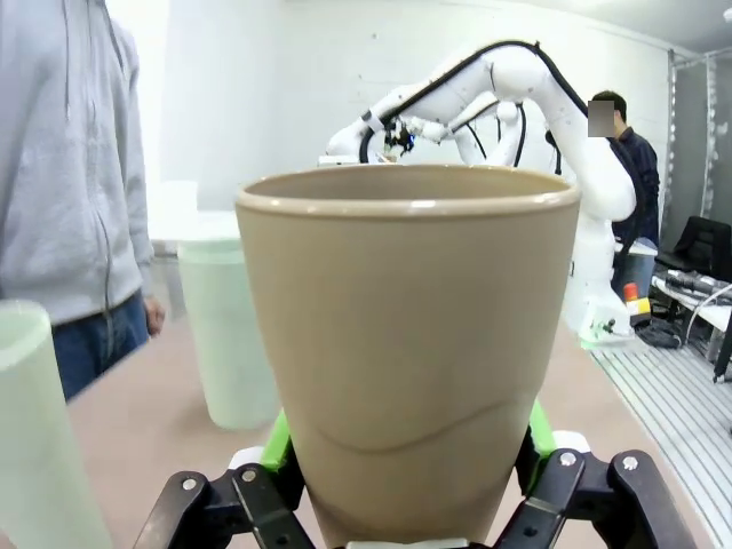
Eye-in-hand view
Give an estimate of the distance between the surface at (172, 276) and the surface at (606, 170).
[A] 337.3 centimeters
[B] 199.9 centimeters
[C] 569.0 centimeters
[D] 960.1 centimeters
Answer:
B
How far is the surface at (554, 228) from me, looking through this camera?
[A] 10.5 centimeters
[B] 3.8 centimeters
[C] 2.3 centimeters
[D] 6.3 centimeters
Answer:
D
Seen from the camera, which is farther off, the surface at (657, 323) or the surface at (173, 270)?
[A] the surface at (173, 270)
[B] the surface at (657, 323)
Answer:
A
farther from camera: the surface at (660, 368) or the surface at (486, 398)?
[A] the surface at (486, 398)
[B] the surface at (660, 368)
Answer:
B
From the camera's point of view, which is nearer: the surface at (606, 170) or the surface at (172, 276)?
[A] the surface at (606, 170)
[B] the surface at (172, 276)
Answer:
A
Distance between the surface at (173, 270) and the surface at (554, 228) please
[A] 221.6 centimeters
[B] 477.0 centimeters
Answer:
A
